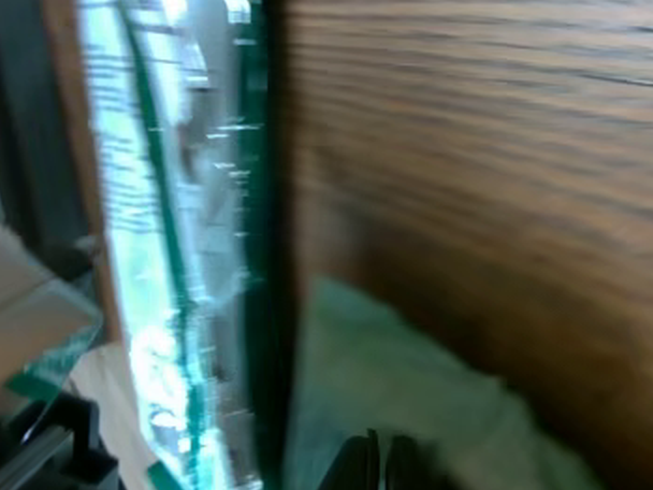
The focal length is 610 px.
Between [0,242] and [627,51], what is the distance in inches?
3.86

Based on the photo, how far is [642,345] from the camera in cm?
7.7

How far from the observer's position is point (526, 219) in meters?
0.089

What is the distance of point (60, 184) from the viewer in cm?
41.1

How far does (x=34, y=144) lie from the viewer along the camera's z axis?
39.4 cm

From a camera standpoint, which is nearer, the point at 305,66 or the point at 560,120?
the point at 560,120

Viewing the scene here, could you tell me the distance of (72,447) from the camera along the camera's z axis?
164 mm

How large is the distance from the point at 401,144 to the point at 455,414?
4.9cm

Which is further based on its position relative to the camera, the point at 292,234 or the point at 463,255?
the point at 292,234

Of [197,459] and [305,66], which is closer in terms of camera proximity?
[305,66]

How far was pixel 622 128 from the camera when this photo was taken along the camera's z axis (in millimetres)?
72

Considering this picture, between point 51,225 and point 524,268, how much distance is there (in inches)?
15.12

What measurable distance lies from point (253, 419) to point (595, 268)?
0.120m

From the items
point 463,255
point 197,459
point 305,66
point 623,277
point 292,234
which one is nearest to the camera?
point 623,277

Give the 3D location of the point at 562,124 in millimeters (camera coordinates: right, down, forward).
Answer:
(32, -16, 80)

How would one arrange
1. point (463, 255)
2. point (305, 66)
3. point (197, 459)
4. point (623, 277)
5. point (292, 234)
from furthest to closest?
1. point (197, 459)
2. point (292, 234)
3. point (305, 66)
4. point (463, 255)
5. point (623, 277)

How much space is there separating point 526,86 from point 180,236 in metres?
0.145

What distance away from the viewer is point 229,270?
159 mm

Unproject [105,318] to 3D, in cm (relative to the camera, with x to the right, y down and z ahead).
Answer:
(-15.1, 5.1, 43.5)

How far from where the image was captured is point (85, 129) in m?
0.343

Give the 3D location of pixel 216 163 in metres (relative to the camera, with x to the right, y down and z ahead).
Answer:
(-0.027, -0.020, 0.152)

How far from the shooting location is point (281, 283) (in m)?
0.168
